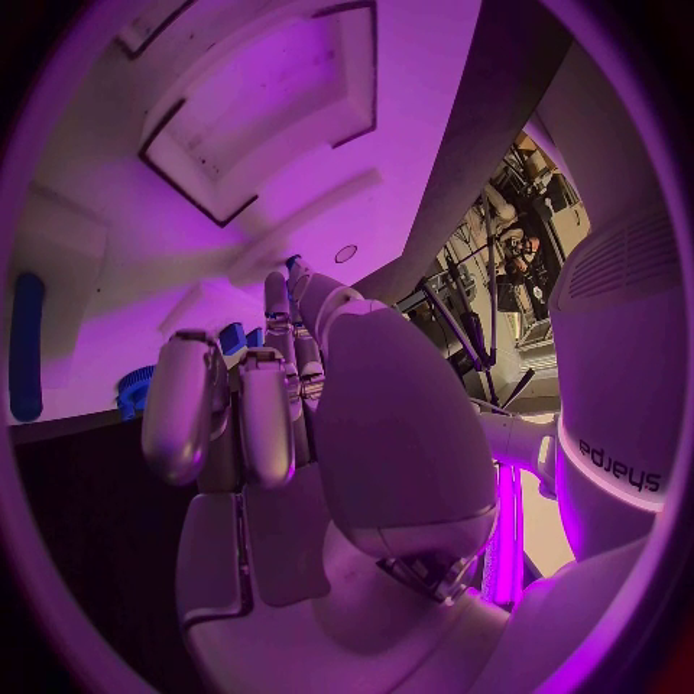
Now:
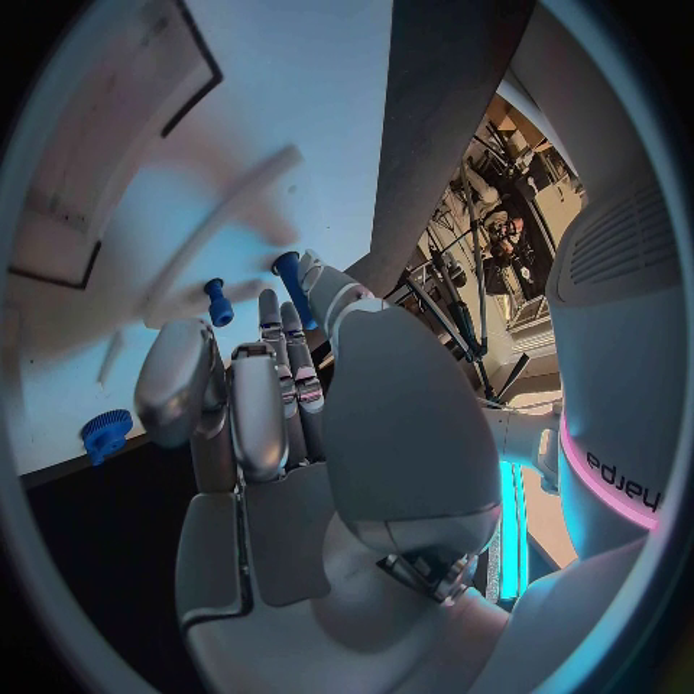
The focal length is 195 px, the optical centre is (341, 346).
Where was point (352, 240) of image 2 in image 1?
[391, 244]
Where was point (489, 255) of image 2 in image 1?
[503, 271]
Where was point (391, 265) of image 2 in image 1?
[413, 270]
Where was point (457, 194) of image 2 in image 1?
[475, 208]
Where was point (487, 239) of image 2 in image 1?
[502, 255]
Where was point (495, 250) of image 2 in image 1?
[509, 267]
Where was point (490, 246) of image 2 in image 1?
[505, 262]
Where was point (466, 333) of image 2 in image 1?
[476, 343]
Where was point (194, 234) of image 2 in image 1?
[295, 216]
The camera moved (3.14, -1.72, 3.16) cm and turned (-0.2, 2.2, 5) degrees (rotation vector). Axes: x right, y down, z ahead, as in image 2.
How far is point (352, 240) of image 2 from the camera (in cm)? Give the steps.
Same point in image 1: (391, 244)
Lens distortion: too large to triangulate
Estimated depth ≈ 18.0 cm
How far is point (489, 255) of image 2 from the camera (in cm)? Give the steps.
Same point in image 1: (503, 271)
Lens distortion: too large to triangulate
Estimated depth ≈ 216.3 cm
